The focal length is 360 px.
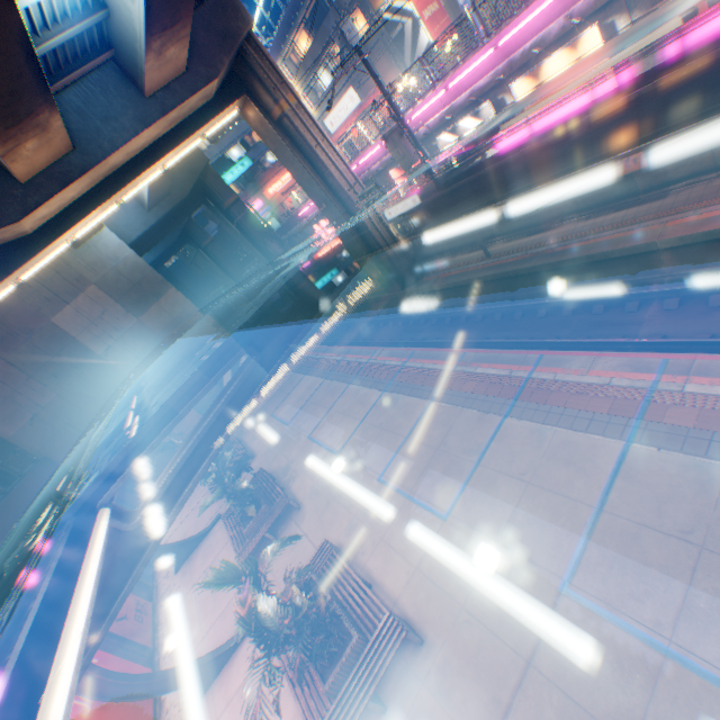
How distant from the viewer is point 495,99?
1307cm

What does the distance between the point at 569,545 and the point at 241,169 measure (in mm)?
52327

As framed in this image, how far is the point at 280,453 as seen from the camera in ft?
57.5

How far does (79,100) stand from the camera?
1269cm

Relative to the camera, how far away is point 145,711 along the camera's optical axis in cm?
1053

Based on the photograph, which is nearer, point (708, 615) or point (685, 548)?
point (708, 615)

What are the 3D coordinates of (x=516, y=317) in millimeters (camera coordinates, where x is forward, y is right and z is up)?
(14695, 6406, 1722)

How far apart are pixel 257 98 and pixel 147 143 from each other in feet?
18.7

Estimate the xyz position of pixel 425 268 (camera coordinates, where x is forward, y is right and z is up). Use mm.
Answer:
(21672, 3962, 5520)

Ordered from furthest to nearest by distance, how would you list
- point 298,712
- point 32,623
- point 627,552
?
point 298,712
point 627,552
point 32,623

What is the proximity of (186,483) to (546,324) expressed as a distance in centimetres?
1339

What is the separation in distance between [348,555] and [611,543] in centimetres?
660

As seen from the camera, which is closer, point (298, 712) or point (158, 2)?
point (298, 712)

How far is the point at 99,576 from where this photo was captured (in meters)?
2.44

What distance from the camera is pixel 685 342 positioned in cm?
911

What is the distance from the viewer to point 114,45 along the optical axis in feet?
40.5

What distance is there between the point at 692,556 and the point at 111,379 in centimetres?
2619

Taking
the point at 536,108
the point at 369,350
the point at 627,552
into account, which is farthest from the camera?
the point at 369,350

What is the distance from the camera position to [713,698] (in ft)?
15.2

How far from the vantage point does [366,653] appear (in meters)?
7.39

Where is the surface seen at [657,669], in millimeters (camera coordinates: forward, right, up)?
(5090, 4207, -4382)

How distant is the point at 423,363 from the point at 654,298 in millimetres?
7646

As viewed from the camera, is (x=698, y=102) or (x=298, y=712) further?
(x=298, y=712)
